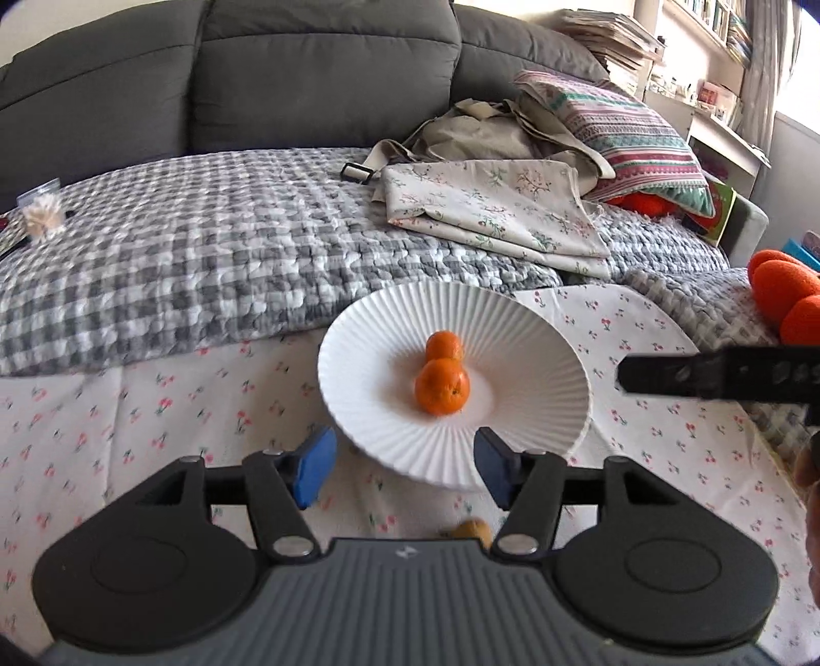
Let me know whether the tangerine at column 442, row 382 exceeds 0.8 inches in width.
Yes
